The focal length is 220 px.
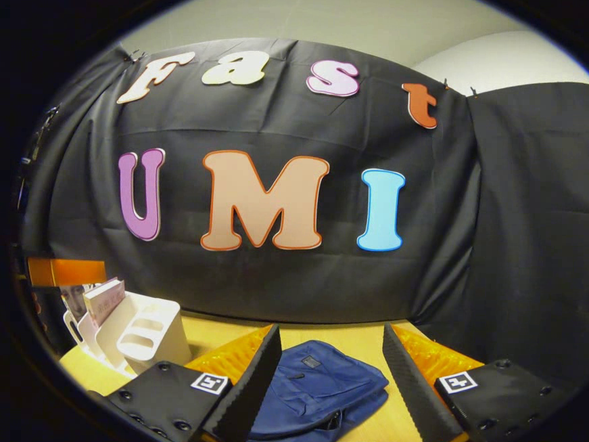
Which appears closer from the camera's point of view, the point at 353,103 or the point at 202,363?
the point at 202,363

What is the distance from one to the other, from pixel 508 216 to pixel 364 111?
0.69 metres

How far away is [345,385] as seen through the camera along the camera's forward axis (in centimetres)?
31.4

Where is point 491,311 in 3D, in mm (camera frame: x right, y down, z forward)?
(774, 410, 528)

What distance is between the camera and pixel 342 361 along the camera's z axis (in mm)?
384

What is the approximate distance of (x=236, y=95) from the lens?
56.0cm

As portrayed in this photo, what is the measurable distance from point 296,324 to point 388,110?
907mm

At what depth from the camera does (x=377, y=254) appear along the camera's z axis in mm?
677

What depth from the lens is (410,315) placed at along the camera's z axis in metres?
0.73

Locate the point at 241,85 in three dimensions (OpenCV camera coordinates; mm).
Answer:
(-194, -487, 557)

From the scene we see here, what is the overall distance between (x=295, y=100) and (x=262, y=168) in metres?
0.27

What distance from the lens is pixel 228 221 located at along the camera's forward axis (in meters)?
0.60

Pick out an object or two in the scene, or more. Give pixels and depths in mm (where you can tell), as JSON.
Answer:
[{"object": "bookshelf", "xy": [142, 335]}, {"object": "schoolbag", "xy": [314, 392], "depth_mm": 302}]

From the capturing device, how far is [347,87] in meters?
0.59

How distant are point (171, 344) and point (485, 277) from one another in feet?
3.54

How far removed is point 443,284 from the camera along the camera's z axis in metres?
0.70
